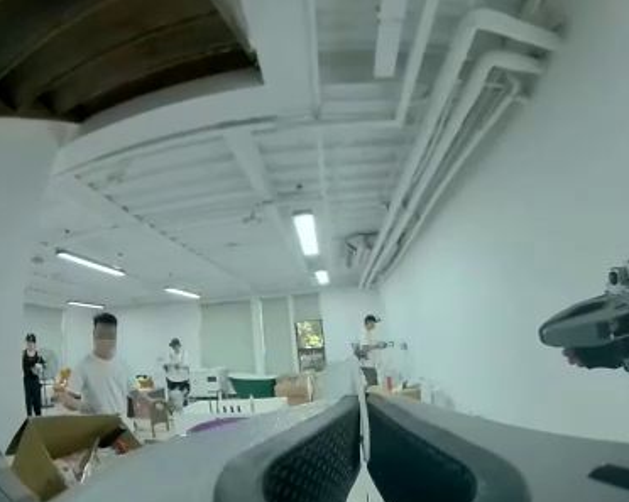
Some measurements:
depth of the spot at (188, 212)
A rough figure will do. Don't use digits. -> two hundred eighty-seven centimetres
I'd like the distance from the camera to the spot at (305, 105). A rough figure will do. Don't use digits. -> one hundred thirty-four centimetres
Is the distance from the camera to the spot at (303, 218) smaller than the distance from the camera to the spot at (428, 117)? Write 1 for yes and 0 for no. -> 0
